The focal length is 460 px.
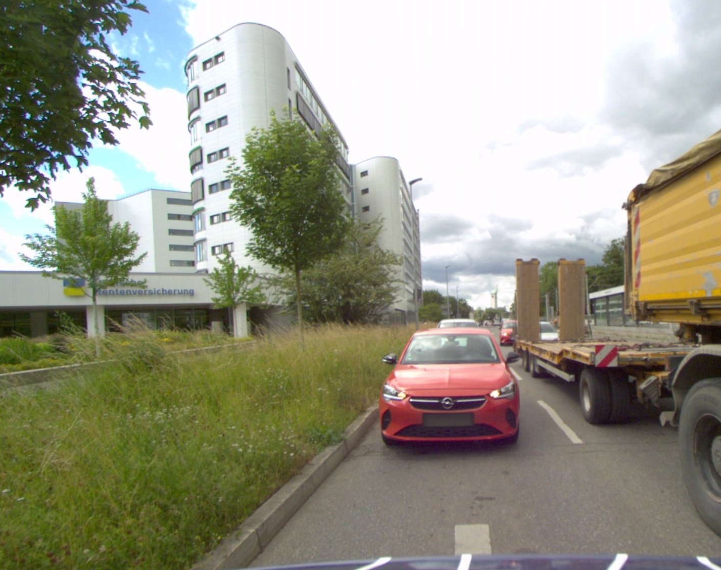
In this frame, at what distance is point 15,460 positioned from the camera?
4.74 metres

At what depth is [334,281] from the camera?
21.1 metres

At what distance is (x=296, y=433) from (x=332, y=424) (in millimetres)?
733

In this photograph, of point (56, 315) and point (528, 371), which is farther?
point (56, 315)

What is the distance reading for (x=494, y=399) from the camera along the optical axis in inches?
188

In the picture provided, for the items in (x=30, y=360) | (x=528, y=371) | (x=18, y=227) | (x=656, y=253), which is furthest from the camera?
(x=30, y=360)

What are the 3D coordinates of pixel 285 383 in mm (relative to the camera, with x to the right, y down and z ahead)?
(-1136, 1620, 7873)

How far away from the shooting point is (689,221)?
2.73 metres

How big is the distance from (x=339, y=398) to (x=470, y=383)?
2.87m

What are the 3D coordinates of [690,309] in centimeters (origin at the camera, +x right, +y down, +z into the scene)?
(222, 14, 270)

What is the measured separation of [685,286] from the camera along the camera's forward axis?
9.02 feet

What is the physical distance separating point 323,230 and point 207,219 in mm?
44640

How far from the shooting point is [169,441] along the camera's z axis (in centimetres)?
550

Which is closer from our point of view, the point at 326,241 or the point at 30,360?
the point at 326,241

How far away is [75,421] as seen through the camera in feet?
21.6

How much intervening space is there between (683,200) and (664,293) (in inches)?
28.0

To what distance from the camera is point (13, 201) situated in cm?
498

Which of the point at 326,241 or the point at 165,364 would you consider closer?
the point at 165,364

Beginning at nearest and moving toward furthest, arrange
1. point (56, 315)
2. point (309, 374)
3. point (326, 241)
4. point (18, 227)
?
1. point (18, 227)
2. point (309, 374)
3. point (326, 241)
4. point (56, 315)

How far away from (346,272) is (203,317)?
28719 mm

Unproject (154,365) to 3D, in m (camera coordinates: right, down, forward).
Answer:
(-3.25, 1.37, 8.53)

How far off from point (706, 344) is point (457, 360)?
18.2ft

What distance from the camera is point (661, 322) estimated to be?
320 cm
